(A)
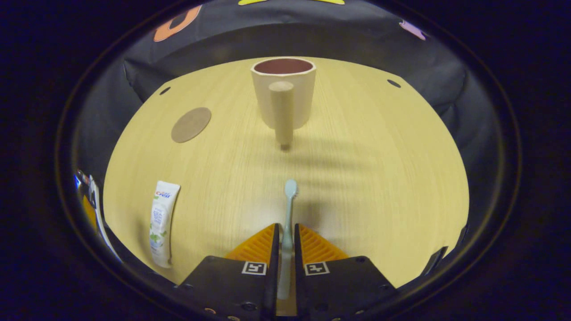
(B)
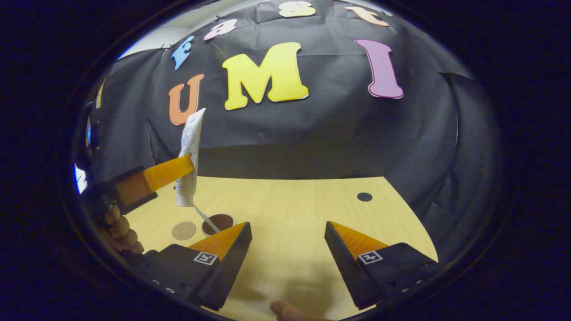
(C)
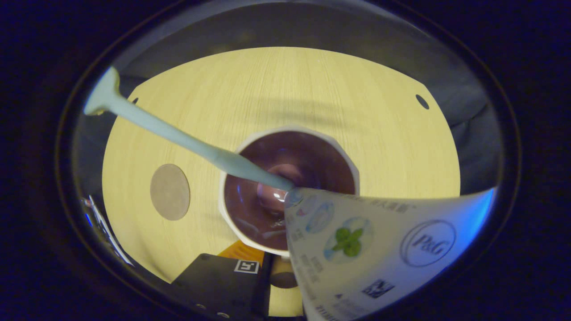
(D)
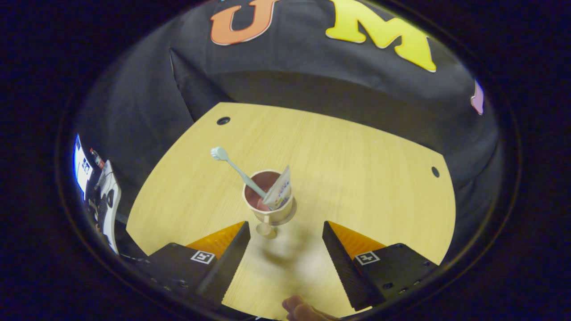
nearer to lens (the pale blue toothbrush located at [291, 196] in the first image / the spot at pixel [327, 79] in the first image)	the pale blue toothbrush located at [291, 196] in the first image
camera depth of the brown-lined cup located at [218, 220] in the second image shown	275 mm
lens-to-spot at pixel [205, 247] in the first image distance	132 mm
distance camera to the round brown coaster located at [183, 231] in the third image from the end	303 mm
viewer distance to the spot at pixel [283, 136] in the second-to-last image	88 mm
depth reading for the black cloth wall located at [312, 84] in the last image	396 mm
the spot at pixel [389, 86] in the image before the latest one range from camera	221 mm
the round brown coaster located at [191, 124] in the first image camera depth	223 mm
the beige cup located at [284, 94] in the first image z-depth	108 mm
